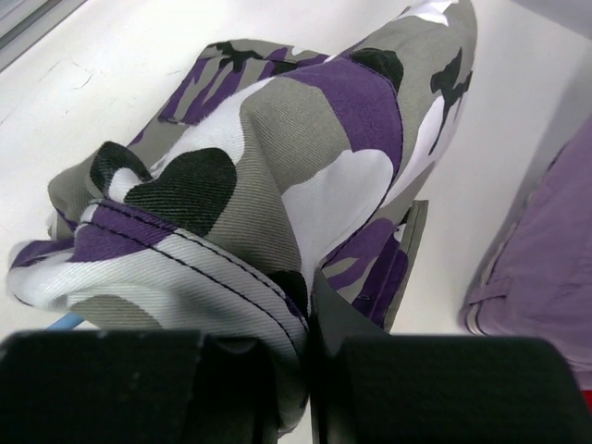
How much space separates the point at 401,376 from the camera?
0.105ft

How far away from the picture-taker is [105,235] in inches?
3.00

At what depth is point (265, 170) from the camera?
3.75 inches

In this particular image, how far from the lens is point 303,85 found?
0.406 feet

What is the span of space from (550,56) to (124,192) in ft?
1.60

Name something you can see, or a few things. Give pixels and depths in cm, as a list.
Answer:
- purple-and-white trousers (278,157): 10.6 cm

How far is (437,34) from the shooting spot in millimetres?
182

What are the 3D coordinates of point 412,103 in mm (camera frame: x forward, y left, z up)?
(157, -49, 53)

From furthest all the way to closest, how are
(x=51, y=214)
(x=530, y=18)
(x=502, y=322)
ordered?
(x=530, y=18) → (x=51, y=214) → (x=502, y=322)

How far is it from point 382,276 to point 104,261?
0.781 ft

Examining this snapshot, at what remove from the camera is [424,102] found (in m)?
0.16

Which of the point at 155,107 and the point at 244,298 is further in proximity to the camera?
the point at 155,107

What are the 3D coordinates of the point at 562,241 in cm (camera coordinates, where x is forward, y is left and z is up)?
(21.3, -15.7, -1.0)

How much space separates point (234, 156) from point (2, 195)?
1.044ft

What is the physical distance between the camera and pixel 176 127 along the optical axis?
33.2cm

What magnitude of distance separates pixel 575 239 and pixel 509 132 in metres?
0.19

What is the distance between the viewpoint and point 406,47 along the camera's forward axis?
0.17m

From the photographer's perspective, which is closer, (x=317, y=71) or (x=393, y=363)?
(x=393, y=363)
